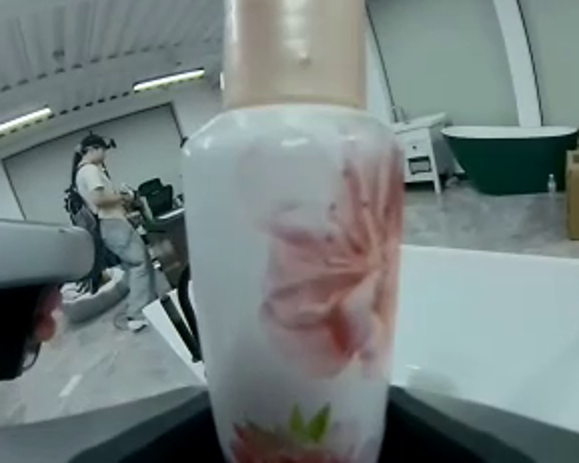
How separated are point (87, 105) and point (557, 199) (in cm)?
732.2

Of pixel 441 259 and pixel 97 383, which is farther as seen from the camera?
pixel 97 383

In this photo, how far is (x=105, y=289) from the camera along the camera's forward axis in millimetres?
2969

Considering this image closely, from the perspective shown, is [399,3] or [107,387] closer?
[107,387]

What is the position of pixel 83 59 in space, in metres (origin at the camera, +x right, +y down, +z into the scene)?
(-2.727, -2.269, 3.276)

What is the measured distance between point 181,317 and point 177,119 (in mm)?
6669

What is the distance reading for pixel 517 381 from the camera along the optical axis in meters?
0.726

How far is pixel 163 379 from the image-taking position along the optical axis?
5.409 ft

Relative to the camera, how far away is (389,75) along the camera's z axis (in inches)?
147.47

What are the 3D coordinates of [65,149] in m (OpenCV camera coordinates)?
(-4.341, -1.597, 5.050)

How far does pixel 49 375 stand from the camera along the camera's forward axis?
199.9 cm

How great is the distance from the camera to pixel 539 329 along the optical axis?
2.212ft

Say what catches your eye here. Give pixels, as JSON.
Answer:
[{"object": "bottle", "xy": [295, 307]}, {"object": "pale beige cap", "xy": [291, 27]}]

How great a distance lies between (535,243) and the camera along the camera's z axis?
5.479 feet

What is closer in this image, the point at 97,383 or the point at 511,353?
the point at 511,353

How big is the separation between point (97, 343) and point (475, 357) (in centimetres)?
276.9

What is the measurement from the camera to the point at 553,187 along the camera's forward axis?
2050 millimetres

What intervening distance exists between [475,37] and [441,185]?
5.811 ft
